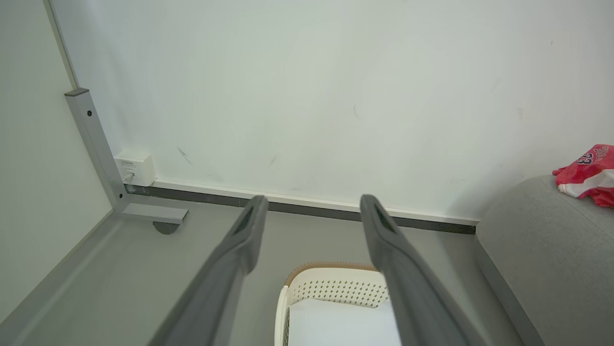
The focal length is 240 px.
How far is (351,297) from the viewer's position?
52.6cm

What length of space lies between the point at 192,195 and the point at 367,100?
609 mm

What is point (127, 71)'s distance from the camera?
1.841 ft

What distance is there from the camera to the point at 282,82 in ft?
1.866

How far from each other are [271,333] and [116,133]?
0.681 m

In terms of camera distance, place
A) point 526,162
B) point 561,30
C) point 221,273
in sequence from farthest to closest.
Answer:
1. point 526,162
2. point 561,30
3. point 221,273

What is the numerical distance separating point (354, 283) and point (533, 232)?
41.5cm

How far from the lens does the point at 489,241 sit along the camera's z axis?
617mm

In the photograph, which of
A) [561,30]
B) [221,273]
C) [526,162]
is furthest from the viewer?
[526,162]

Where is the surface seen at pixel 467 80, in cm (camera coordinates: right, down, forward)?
(38.5, -24.5, 55.0)

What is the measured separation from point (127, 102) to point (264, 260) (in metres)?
0.556

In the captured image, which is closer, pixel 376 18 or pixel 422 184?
pixel 376 18

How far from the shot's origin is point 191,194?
0.761 m

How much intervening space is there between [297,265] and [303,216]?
7.45 inches

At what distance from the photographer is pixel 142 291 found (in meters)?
0.529

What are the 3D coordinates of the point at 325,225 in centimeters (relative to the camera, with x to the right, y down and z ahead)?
(6.0, 14.0, 77.5)

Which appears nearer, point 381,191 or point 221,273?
point 221,273

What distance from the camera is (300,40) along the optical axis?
51.6 centimetres

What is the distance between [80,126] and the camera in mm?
466

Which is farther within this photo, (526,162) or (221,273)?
(526,162)

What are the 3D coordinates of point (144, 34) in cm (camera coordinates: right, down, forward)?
(-37.2, -33.9, 51.5)

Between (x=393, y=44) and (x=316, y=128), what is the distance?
26.0 centimetres

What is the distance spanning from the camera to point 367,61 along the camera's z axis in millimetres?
535
